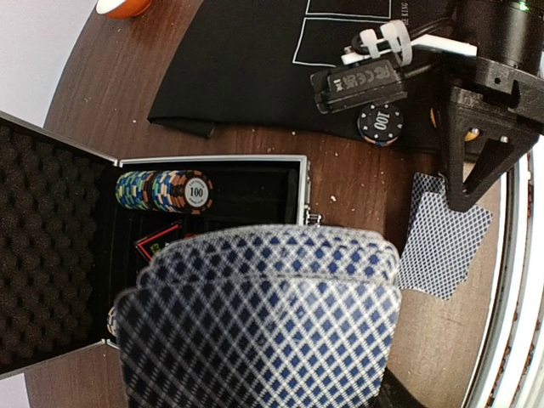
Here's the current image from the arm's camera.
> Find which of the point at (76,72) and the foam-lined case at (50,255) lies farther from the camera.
The point at (76,72).
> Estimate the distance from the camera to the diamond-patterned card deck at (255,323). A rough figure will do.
Around 5 cm.
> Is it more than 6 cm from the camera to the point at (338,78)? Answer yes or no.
Yes.
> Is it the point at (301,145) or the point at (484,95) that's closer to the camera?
The point at (484,95).
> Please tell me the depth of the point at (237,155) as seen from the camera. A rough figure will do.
Around 24 cm.
